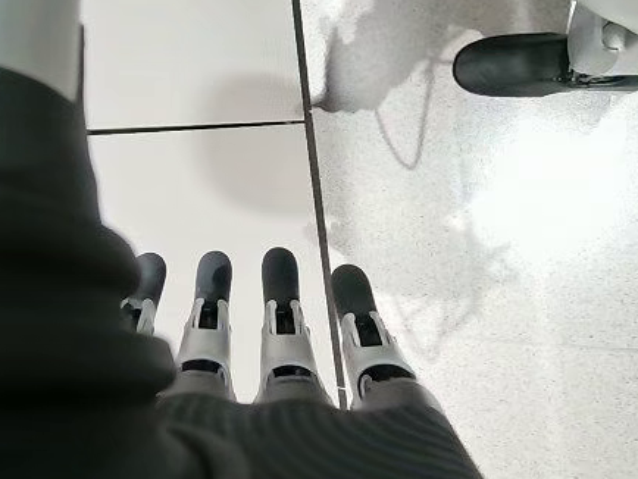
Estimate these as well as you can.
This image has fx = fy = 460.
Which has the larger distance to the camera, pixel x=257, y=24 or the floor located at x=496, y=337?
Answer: The floor located at x=496, y=337.
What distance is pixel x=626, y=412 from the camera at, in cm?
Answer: 64.1 cm.
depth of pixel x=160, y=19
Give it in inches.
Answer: 11.6 in.
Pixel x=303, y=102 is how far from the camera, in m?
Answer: 0.581 m.
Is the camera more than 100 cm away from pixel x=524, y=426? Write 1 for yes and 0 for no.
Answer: 0
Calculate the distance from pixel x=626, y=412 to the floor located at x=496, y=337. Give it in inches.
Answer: 5.7 in.
